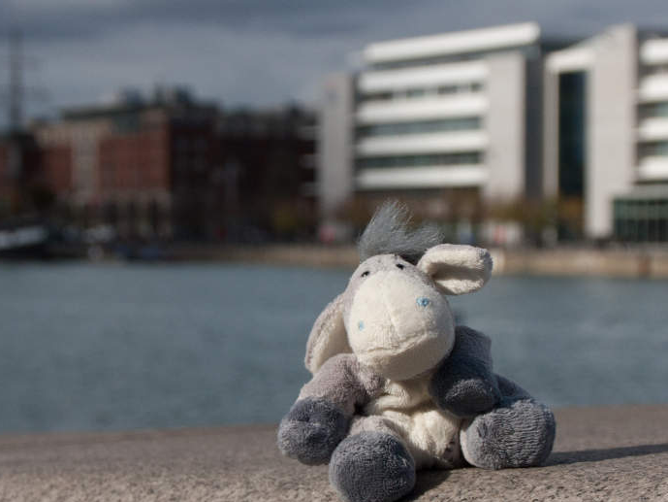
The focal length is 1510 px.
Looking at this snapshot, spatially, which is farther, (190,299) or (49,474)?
(190,299)

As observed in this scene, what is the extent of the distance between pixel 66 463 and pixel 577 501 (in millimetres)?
2953

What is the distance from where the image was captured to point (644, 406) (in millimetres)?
11388

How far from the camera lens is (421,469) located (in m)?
4.08

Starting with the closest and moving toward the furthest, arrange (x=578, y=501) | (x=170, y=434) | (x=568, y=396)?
1. (x=578, y=501)
2. (x=170, y=434)
3. (x=568, y=396)

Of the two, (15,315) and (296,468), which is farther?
(15,315)

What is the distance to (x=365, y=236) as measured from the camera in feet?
14.0

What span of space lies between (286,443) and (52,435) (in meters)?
7.13

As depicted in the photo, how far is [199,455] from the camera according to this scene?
691 cm

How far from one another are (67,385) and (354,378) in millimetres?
31052

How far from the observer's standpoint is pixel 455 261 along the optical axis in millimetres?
4125

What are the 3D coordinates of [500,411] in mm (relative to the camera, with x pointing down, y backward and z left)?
(425, -3992, -443)

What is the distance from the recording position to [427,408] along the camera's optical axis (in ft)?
13.4

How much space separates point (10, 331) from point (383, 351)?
2030 inches

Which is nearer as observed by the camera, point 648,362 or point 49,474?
point 49,474

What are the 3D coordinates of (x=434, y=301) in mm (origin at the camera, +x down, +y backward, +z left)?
(130, -3902, -261)

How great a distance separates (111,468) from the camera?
16.8ft

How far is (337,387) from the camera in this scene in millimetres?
4006

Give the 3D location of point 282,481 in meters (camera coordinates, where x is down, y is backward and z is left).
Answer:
(0.66, -4.35, 0.15)

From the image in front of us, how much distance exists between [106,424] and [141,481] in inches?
885

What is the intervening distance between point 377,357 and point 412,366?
10 cm

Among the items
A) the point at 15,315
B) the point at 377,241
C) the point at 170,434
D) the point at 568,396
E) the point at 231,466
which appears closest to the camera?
the point at 377,241

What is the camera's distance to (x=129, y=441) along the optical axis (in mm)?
9627
